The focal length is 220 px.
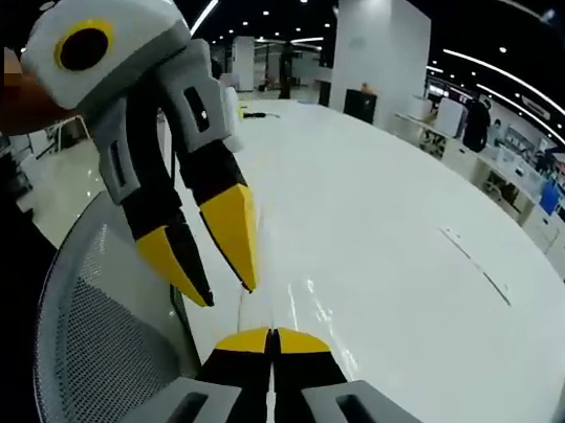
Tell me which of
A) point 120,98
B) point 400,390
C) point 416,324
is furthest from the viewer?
point 416,324

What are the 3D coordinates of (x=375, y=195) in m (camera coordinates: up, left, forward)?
(0.046, -0.254, 0.564)

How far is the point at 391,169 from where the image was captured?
732 mm

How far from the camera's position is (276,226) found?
42.7cm

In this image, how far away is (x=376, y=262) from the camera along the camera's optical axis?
0.370 m

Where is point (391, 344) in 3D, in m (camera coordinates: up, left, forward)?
(-0.185, -0.157, 0.242)

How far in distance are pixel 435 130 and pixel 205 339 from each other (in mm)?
2521

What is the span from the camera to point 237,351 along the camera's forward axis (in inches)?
2.90

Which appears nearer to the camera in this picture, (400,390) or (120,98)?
(120,98)

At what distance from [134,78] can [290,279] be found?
0.318m

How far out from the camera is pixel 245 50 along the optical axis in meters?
4.817

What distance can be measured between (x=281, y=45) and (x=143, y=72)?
6671 millimetres

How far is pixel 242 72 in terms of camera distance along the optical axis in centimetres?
518.6

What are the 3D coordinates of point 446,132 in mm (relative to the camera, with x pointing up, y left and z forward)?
(824, -1676, 1698)

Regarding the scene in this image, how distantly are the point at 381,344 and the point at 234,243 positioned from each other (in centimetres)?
27.4

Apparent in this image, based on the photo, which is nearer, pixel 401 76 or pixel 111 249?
pixel 111 249

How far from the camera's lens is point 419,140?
7.314ft

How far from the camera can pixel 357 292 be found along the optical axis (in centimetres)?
31.6

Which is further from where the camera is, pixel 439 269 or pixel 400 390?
pixel 439 269

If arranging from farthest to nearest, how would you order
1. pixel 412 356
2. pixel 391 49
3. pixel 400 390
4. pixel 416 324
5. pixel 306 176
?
pixel 391 49, pixel 306 176, pixel 416 324, pixel 412 356, pixel 400 390

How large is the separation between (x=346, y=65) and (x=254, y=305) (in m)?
2.897

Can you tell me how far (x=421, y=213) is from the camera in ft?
1.702

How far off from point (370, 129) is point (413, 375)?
1.305 metres
